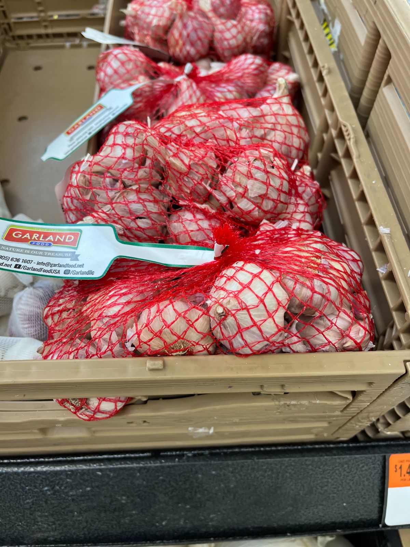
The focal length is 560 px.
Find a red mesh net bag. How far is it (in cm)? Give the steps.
Position in the image: (220, 303)
Edges: (50, 328), (359, 284)
Size in pixels = sqrt((359 - 50)^2 + (328 - 284)^2) = 312 px
Physical size ≈ 20.0 cm
Depth = focal length * physical size / size in pixels = 560 * 20.0 / 312 = 35.9 cm
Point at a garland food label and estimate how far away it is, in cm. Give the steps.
Position in the image: (91, 122)
Edges: (42, 160), (145, 81)
Size in pixels = sqrt((145 - 42)^2 + (160 - 81)^2) = 130 px
Physical size ≈ 11.0 cm
Depth = focal length * physical size / size in pixels = 560 * 11.0 / 130 = 47.4 cm
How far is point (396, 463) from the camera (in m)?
0.41
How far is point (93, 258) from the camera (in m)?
0.36
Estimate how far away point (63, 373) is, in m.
0.32
